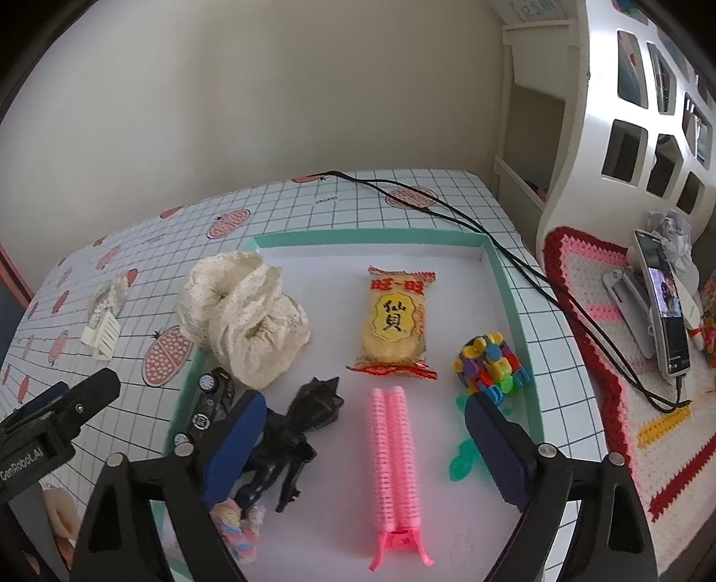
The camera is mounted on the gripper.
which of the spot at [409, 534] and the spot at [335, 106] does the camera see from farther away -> spot at [335, 106]
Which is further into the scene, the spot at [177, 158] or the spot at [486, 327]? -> spot at [177, 158]
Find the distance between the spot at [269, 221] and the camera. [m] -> 0.332
